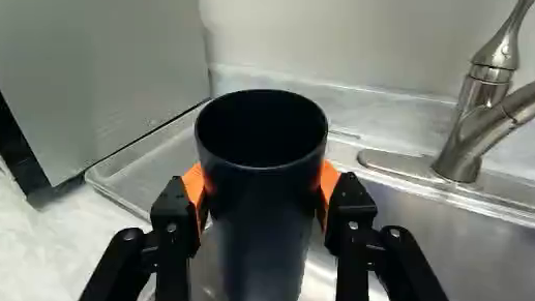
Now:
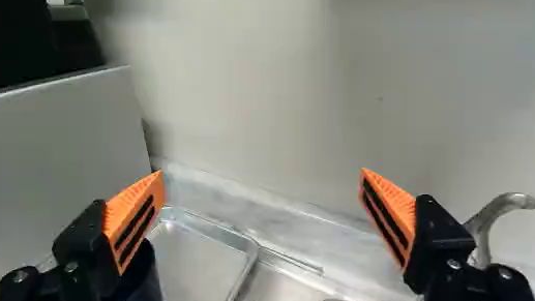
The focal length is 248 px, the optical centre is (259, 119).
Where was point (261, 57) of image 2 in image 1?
out of view
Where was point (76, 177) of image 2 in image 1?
[155, 41]
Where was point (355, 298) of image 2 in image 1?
[390, 149]
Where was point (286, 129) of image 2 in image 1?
[330, 6]
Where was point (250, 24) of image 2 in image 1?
out of view
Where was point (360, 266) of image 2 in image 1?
[395, 128]
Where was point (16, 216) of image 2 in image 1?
[117, 56]
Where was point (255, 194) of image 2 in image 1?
[298, 78]
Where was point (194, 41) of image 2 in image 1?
out of view
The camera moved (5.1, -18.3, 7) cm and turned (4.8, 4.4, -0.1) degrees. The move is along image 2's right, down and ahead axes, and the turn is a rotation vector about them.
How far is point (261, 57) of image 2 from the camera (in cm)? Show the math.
Match in image 1: out of view, so can't triangulate
Depth ≈ 37.6 cm
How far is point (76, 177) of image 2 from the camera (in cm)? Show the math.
Match in image 1: (155, 41)
Lens distortion: small
With the camera's turn undone = (155, 41) rotated by (-4.8, -4.4, 0.1) degrees = (135, 61)
Shift in y = 61 - 177 = -116 px
Pixels from centre = 61 - 119 = -58 px
Depth = (focal length * move down - pixels from centre * move ahead) / shift = (248 * (-18.3) - (-58) * 7) / (-116) = (-4538.4 - (-406)) / (-116) = -4132.4 / (-116) = 35.6 cm
